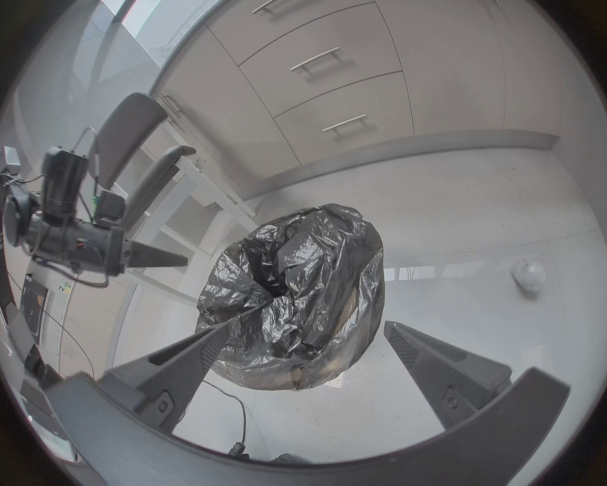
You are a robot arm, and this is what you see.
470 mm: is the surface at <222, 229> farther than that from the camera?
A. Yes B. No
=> A
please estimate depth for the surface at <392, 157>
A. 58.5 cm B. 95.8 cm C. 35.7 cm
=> A
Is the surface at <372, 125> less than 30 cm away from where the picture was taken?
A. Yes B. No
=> B
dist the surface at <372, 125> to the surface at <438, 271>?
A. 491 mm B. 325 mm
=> A
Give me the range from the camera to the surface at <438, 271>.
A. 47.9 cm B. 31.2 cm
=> B
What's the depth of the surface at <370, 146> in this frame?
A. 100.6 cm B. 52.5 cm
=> B
